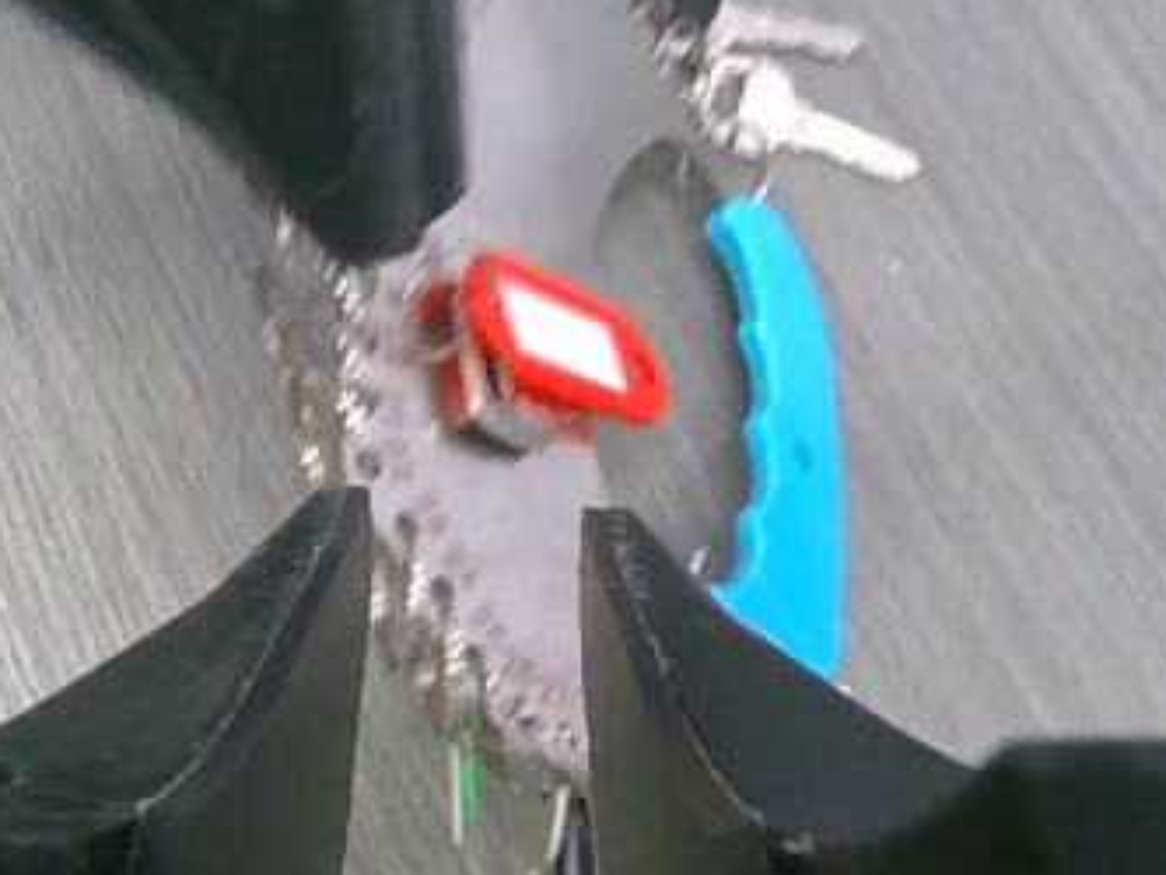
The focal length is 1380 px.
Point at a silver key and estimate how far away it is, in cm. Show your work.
Pixel: (754, 29)
Edges: (709, 29), (859, 34)
Size in pixels = √((859 − 709)² + (34 − 29)²) = 150 px
True size ≈ 3.6 cm
Distance from the camera = focal length × true size / size in pixels = 1380 × 3.6 / 150 = 33.1 cm
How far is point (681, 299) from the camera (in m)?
0.29
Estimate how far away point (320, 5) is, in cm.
14.7
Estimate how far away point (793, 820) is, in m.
0.07
